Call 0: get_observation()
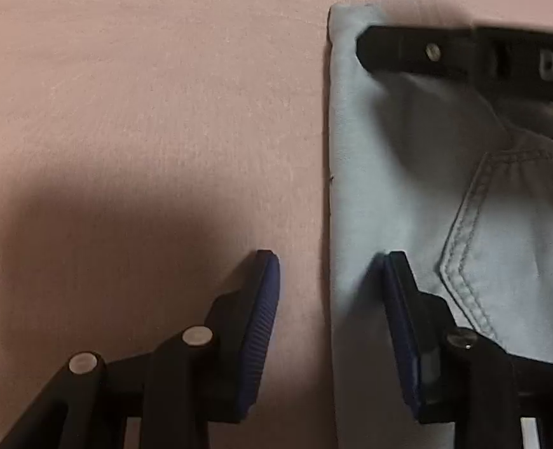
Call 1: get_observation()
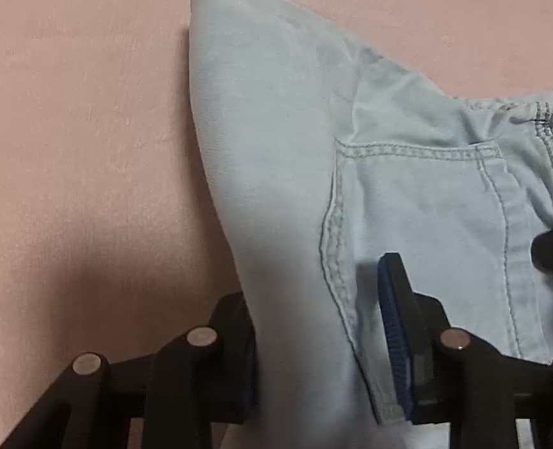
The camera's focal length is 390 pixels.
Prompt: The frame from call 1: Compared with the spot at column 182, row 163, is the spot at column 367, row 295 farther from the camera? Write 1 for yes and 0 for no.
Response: 0

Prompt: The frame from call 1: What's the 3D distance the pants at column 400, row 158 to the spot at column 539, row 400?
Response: 113 millimetres

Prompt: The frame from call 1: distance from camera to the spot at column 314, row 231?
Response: 117 millimetres

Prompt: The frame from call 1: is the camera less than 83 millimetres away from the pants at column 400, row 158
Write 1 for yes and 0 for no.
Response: 0

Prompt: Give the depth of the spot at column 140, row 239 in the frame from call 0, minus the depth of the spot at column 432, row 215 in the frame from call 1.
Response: -39 millimetres

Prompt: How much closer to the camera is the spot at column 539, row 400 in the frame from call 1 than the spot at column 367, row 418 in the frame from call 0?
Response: 49 millimetres

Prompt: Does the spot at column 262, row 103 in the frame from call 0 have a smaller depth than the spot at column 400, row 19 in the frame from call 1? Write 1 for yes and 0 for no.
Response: 1

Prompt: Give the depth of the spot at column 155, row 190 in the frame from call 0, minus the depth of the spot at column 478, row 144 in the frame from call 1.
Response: -49 millimetres

